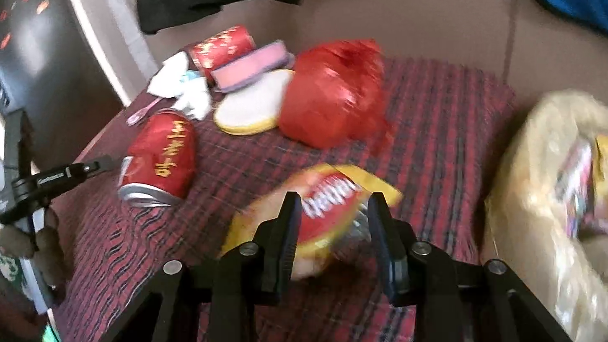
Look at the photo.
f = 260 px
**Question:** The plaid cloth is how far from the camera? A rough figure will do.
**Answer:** It's 4 inches away.

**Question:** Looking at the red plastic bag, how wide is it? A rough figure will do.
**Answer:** I'd put it at 3 inches.

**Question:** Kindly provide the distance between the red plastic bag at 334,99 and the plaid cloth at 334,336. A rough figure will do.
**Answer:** approx 6 inches

